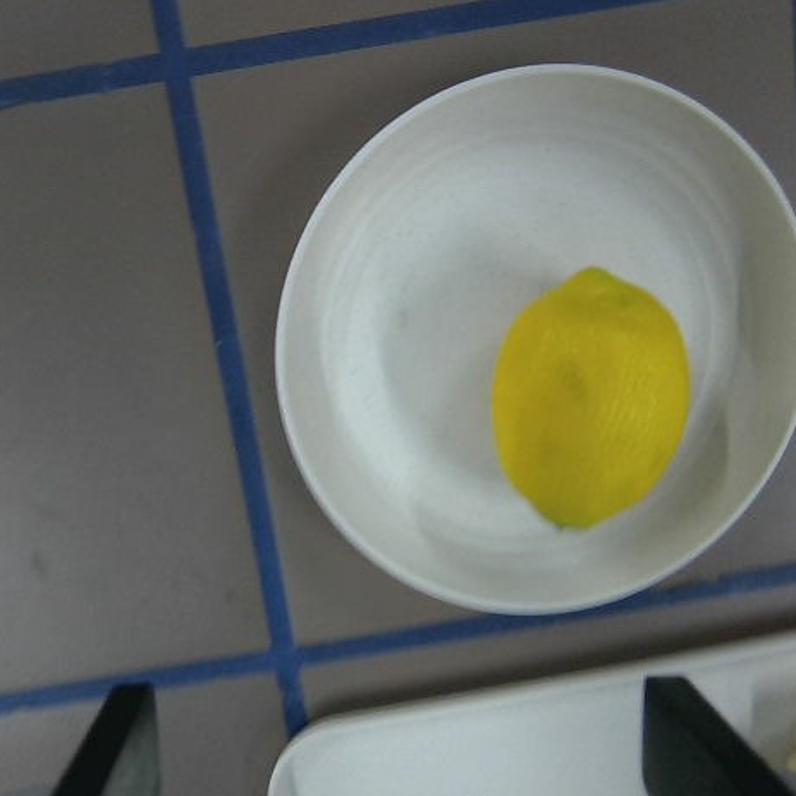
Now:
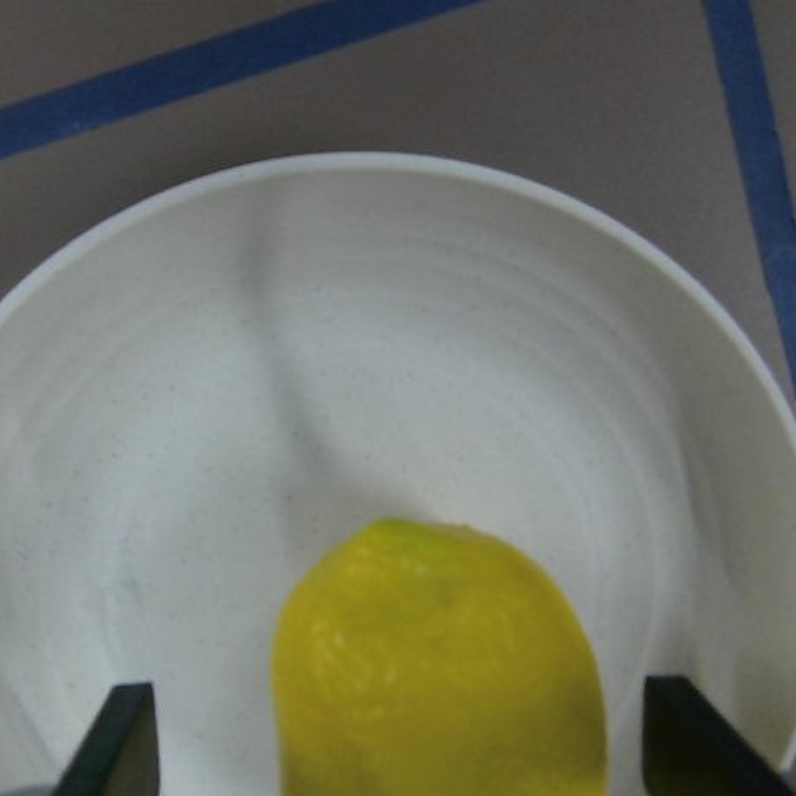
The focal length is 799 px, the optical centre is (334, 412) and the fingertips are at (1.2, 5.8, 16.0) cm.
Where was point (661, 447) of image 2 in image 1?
[726, 278]
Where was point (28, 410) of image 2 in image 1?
[373, 194]
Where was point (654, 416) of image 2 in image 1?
[726, 258]
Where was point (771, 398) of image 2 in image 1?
out of view
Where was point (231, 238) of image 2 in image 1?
[512, 109]
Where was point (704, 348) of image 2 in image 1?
[764, 214]
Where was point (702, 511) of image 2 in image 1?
[744, 321]
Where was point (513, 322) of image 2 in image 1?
[655, 188]
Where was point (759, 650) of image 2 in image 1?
[764, 406]
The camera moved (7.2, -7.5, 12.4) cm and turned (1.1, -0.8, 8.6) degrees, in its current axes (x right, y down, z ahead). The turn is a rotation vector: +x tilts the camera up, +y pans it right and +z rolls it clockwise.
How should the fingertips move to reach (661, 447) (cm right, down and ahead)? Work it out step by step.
In image 1: (726, 278)
Lens distortion: small
Corrected for the turn = (726, 278) rotated by (-1.1, 0.8, -8.6) degrees = (715, 235)
Shift in y = 235 - 447 = -212 px
Pixels from centre = 235 - 412 = -177 px
Depth = (focal length * move down - pixels from centre * move ahead) / shift = (799 * (-7.5) - (-177) * 12.4) / (-212) = (-5992.5 - (-2194.8)) / (-212) = -3797.7 / (-212) = 17.9 cm
Right of the camera = (x - centre x) * depth / focal length = (661 - 334) * 17.9 / 799 = 7.3 cm
Down from the camera = (y - centre y) * depth / focal length = (447 - 412) * 17.9 / 799 = 0.8 cm
From the fingertips = (right, down, depth) - fingertips = (7.3, 0.8, 17.9) - (1.2, 5.8, 16.0) = (6.1, -5.0, 1.9) cm
Between the fingers? no
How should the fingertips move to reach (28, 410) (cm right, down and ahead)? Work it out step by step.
In image 1: (373, 194)
Lens distortion: small
Corrected for the turn = (373, 194) rotated by (-1.1, 0.8, -8.6) degrees = (352, 206)
Shift in x = 352 - 28 = 324 px
Pixels from centre = 352 - 334 = 18 px
Depth = (focal length * move right - pixels from centre * move ahead) / shift = (799 * 7.2 - 18 * 12.4) / 324 = (5752.8 - 223.2) / 324 = 5529.6 / 324 = 17.1 cm
Right of the camera = (x - centre x) * depth / focal length = (28 - 334) * 17.1 / 799 = -6.5 cm
Down from the camera = (y - centre y) * depth / focal length = (410 - 412) * 17.1 / 799 = 0.0 cm
From the fingertips = (right, down, depth) - fingertips = (-6.5, 0.0, 17.1) - (1.2, 5.8, 16.0) = (-7.7, -5.8, 1.1) cm
Between the fingers? no
